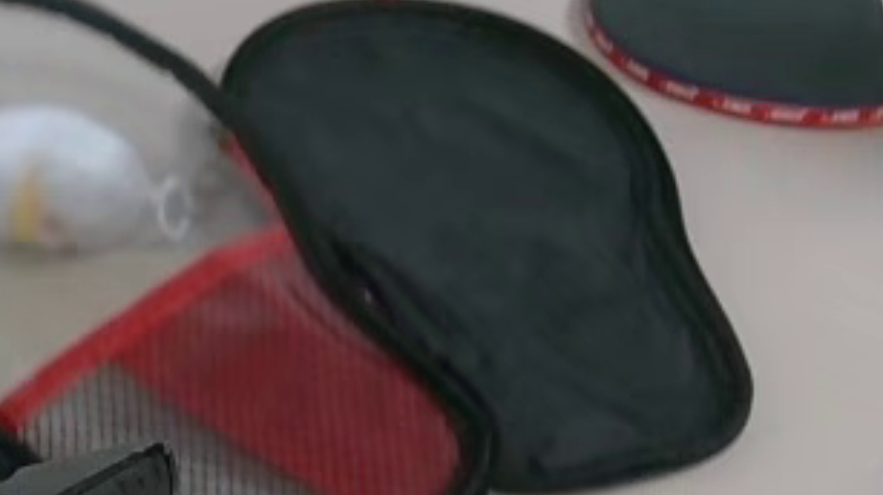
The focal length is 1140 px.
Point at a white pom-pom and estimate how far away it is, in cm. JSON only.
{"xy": [38, 176], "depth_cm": 33.9}
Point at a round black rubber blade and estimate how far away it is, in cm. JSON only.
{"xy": [743, 21], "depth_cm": 50.1}
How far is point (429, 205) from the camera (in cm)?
38.6
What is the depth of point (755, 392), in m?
0.361
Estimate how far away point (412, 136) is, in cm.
41.1
